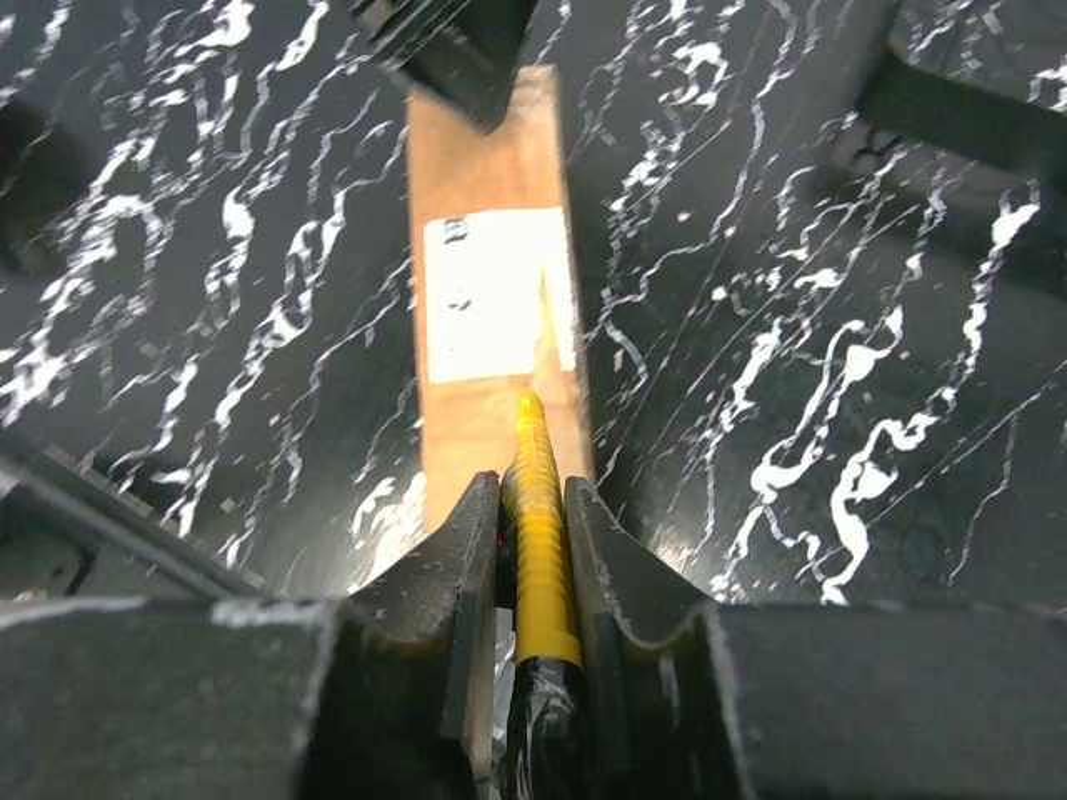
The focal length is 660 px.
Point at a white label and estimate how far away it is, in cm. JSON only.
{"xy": [490, 290], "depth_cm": 29.1}
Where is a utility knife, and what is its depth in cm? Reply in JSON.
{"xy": [539, 575], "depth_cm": 10.8}
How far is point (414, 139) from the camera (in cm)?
31.1
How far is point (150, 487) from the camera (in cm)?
37.6
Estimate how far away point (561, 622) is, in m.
0.10
